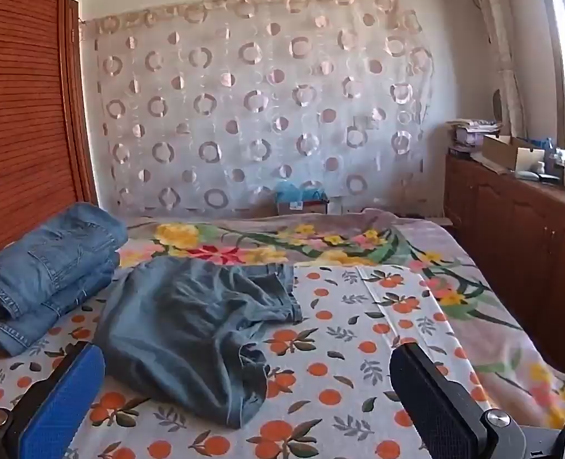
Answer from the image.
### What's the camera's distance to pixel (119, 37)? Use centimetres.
189.4 centimetres

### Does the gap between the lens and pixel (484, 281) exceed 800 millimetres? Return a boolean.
True

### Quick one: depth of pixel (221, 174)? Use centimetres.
221.0 centimetres

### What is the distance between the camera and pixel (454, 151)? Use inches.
80.1 inches

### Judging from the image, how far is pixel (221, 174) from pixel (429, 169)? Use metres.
1.372 metres

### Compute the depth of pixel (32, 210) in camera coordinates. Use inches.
38.9 inches

